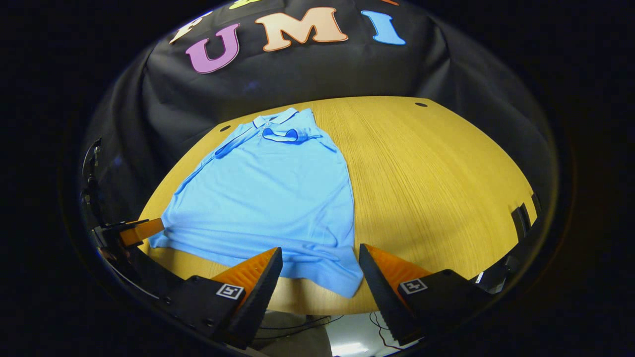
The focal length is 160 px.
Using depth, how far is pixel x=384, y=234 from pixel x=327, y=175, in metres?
~0.137 meters
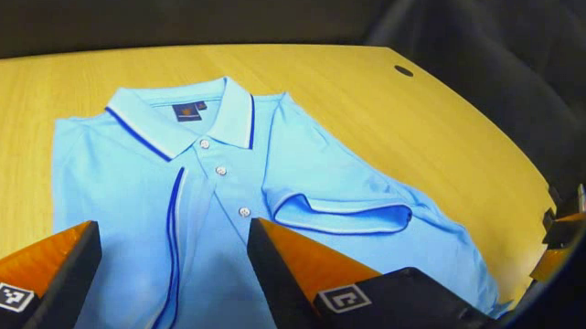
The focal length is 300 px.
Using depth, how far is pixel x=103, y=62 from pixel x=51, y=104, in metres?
~0.112 meters
